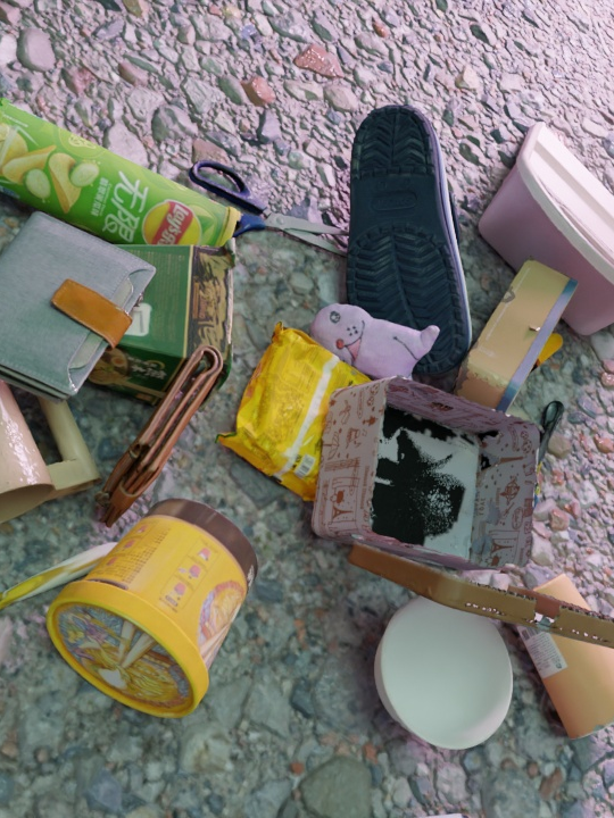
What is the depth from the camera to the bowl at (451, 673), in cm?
82.1
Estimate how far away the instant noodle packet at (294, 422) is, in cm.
87.2
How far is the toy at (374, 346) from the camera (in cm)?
91.2
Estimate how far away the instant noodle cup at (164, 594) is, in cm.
72.8
